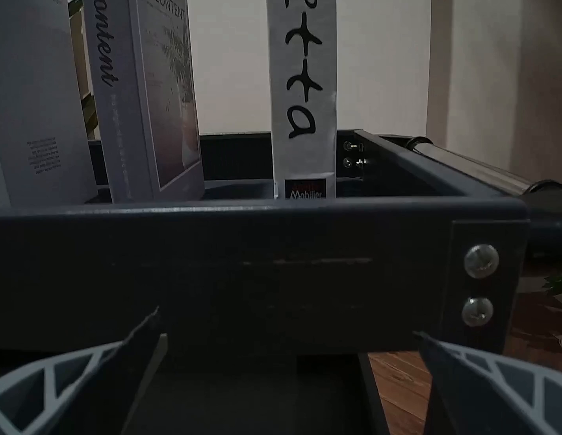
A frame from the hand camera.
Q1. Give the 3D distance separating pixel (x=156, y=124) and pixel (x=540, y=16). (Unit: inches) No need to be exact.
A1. About 74 inches.

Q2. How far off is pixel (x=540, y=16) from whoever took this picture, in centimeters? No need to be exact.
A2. Roughly 147 centimeters from the viewpoint.

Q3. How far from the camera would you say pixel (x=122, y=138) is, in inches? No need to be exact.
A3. The depth is 9 inches.

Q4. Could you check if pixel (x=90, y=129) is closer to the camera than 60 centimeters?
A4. no

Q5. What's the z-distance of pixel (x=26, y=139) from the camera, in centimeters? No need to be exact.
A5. Pixel (x=26, y=139) sits about 31 centimeters away.

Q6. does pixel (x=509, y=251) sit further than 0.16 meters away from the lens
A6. no

